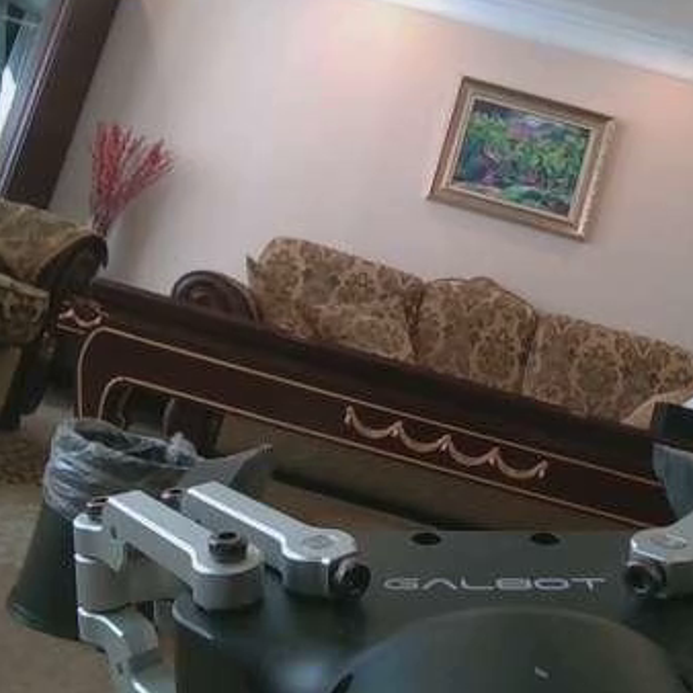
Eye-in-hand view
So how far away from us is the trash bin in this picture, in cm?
Its depth is about 114 cm.
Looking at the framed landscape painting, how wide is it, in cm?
My estimate is 76 cm.
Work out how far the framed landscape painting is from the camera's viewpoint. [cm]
Around 394 cm.
